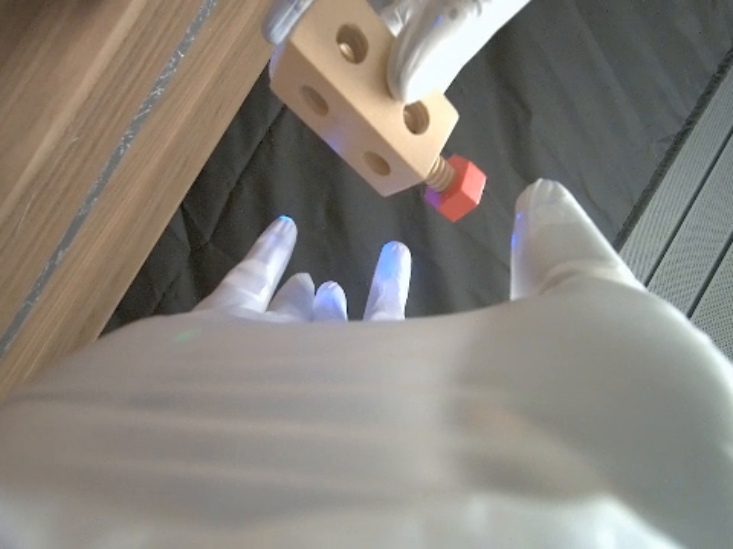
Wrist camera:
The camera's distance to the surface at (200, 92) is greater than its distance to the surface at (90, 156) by 12.1 cm.
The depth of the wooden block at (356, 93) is 10.2 cm.
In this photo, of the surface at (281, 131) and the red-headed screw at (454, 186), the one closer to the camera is the red-headed screw at (454, 186).
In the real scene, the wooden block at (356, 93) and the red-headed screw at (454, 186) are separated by 5.4 cm, point to point.
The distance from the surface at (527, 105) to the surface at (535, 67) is 6.8 cm.
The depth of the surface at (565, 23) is 71.4 cm.
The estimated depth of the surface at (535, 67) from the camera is 70.4 cm.
